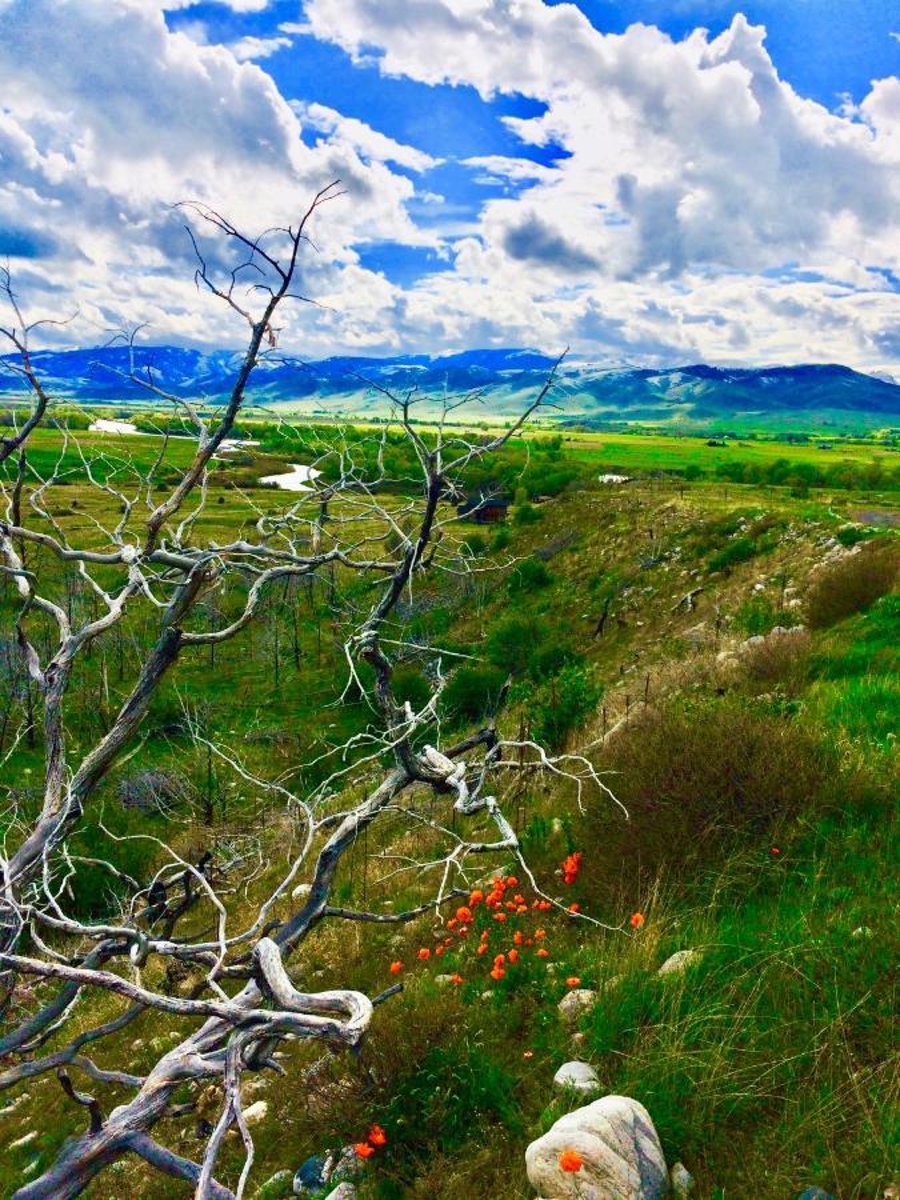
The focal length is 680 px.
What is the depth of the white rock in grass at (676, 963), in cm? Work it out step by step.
Edge pixels: (659, 976), (696, 950)
True span ~ 26.8 cm
Span in the image = sqrt((696 - 659)**2 + (976 - 950)**2) = 45 px
Depth = focal length * true span / span in the image = 680 * 26.8 / 45 = 405.0 cm
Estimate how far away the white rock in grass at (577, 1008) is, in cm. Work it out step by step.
Edge pixels: (559, 1017), (594, 991)
True span ~ 27.1 cm
Span in the image = sqrt((594 - 559)**2 + (1017 - 991)**2) = 44 px
Depth = focal length * true span / span in the image = 680 * 27.1 / 44 = 418.8 cm
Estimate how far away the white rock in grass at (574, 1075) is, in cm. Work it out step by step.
Edge pixels: (552, 1080), (600, 1080)
True span ~ 24.6 cm
Span in the image = 600 - 552 = 48 px
Depth = focal length * true span / span in the image = 680 * 24.6 / 48 = 348.5 cm
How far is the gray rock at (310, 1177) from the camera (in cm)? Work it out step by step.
Edge pixels: (314, 1155), (314, 1195)
True span ~ 23.5 cm
Span in the image = 1195 - 1155 = 40 px
Depth = focal length * true span / span in the image = 680 * 23.5 / 40 = 399.5 cm
